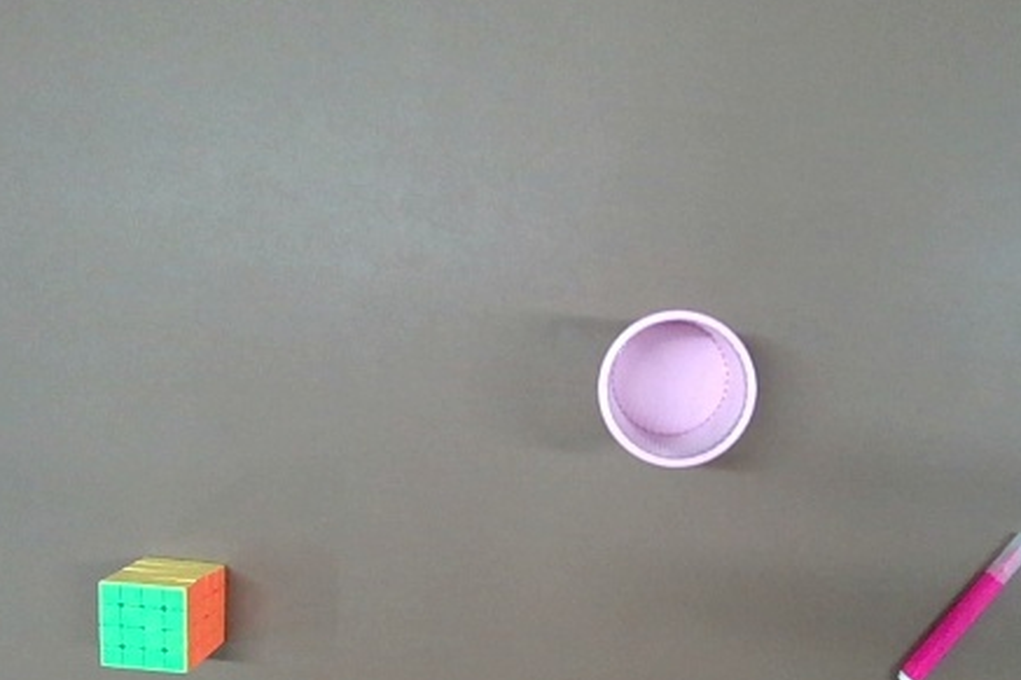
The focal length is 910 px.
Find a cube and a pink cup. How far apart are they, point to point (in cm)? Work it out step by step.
Cube: pixel (162, 606), depth ~ 59.4 cm
Pink cup: pixel (676, 389), depth ~ 61.3 cm
Difference across the image ~ 37.0 cm
Depth difference = 61.3 - 59.4 = 1.9 cm
Total distance = sqrt(difference across the image**2 + depth difference**2) = sqrt(37.0**2 + 1.9**2) = 37.0 cm
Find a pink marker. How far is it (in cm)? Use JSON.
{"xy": [989, 583], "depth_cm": 62.6}
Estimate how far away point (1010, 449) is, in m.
0.618
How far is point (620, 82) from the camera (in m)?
0.587
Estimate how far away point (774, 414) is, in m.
0.619
